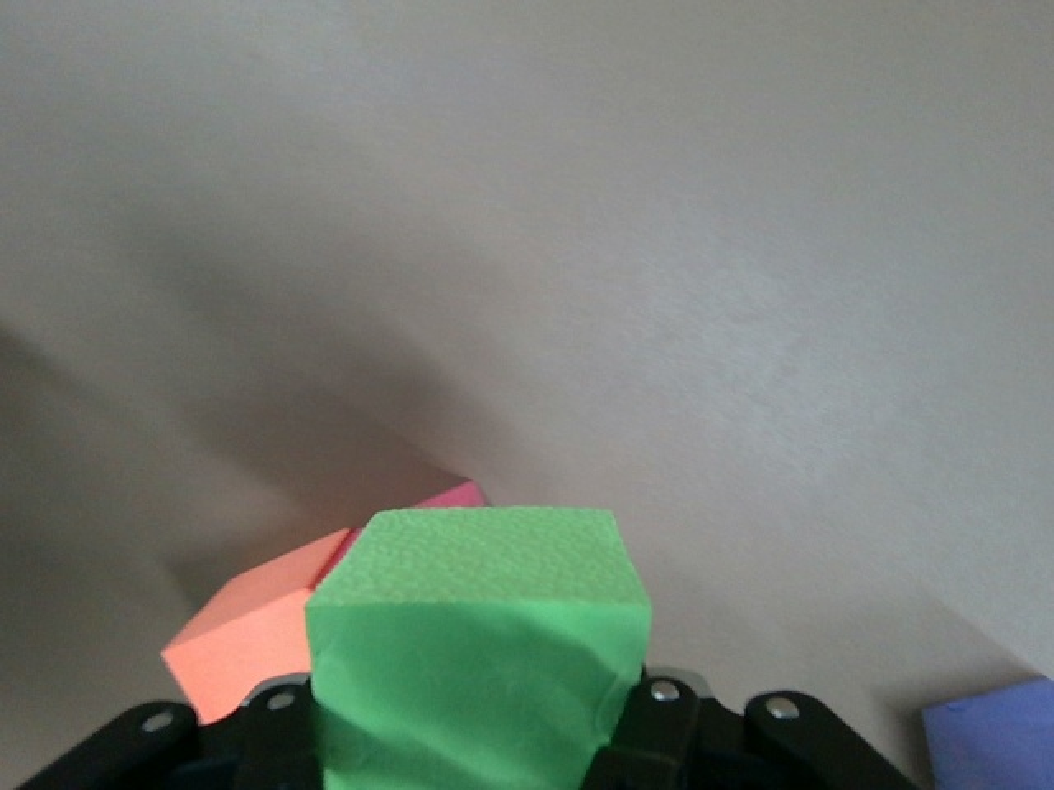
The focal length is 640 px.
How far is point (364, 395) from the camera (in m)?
0.275
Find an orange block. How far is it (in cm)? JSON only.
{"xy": [247, 637], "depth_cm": 23.1}
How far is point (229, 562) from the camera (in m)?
0.288
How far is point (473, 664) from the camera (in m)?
0.108
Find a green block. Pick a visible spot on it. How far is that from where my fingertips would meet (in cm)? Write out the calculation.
Where the fingertips would meet: at (488, 629), depth ≈ 16.4 cm
Green block: at (478, 634), depth ≈ 10.7 cm
Ahead = object depth − fingertip depth = 10.7 − 16.4 = -5.7 cm
Right of the fingertips ≈ 0.2 cm
Down from the fingertips ≈ -2.0 cm
Straight-line distance = √(ahead² + right² + down²) = √((-5.7)² + 0.2² + (-2.0)²) = 6.0 cm
